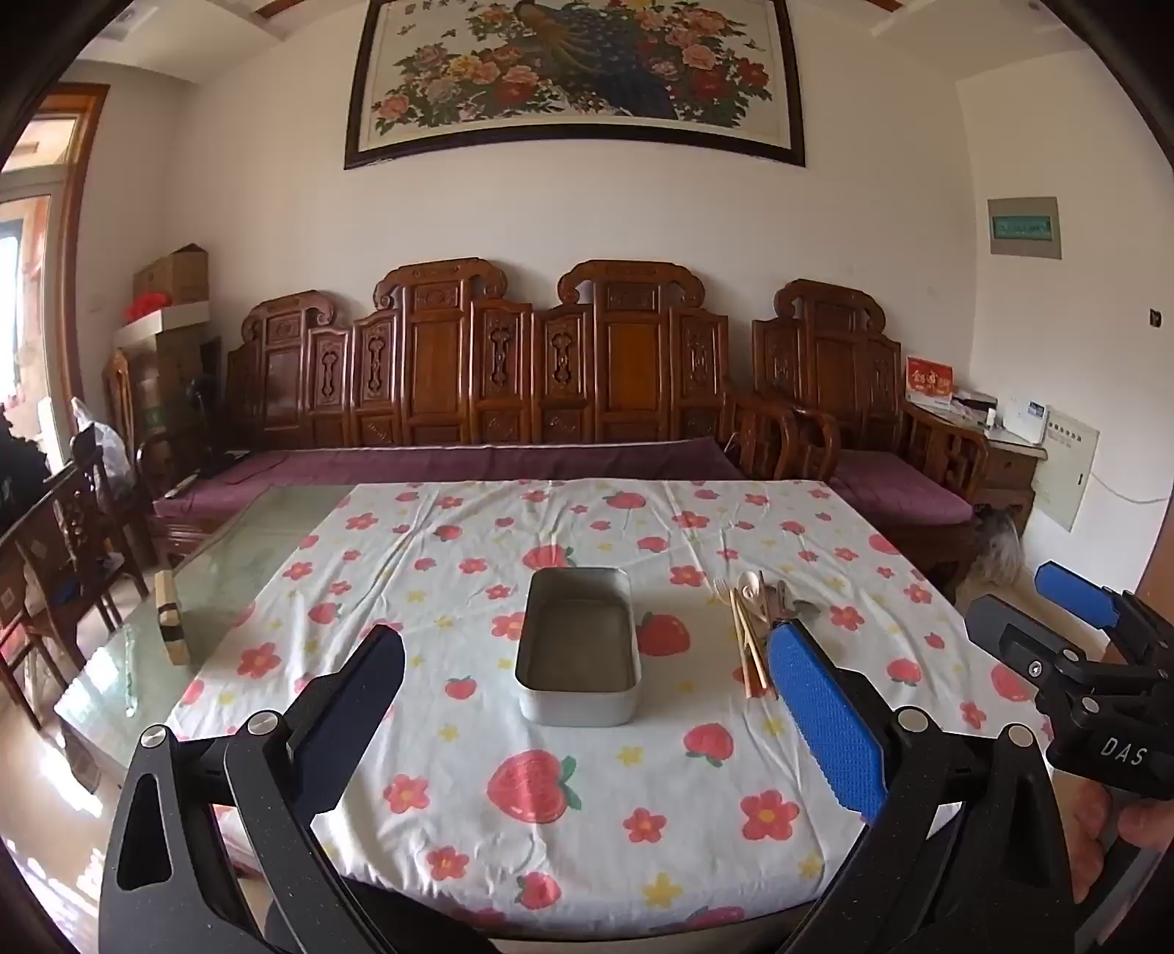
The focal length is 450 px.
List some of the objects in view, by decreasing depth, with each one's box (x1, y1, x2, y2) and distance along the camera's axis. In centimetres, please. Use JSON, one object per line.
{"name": "carved wooden sofa", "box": [153, 258, 806, 556], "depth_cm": 152.6}
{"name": "carved wooden sofa", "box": [752, 280, 988, 595], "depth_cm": 127.8}
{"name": "purple seat cushion", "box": [829, 450, 972, 528], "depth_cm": 113.5}
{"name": "purple seat cushion", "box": [154, 438, 742, 521], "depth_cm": 109.9}
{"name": "metal spoon", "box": [738, 571, 770, 622], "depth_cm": 59.2}
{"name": "metal rectangular tray", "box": [515, 567, 641, 727], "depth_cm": 48.7}
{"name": "strawberry print tablecloth", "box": [169, 480, 1047, 938], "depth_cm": 31.6}

